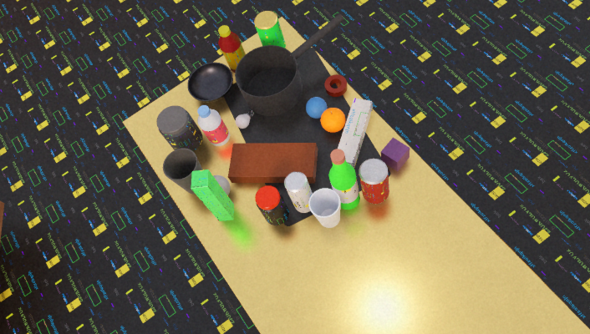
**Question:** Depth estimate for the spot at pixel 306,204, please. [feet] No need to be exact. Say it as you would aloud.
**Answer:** Four feet

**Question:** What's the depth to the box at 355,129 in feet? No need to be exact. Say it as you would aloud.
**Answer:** Four feet

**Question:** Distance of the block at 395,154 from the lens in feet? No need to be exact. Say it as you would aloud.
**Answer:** Four feet

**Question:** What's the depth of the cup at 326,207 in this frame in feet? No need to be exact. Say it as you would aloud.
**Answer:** Four feet

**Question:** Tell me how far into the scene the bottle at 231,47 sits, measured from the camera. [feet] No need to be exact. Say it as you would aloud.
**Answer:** Five feet

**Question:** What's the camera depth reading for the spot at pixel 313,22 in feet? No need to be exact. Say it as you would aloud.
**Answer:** Nine feet

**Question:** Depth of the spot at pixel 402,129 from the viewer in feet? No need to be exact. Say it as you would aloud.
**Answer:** Eight feet

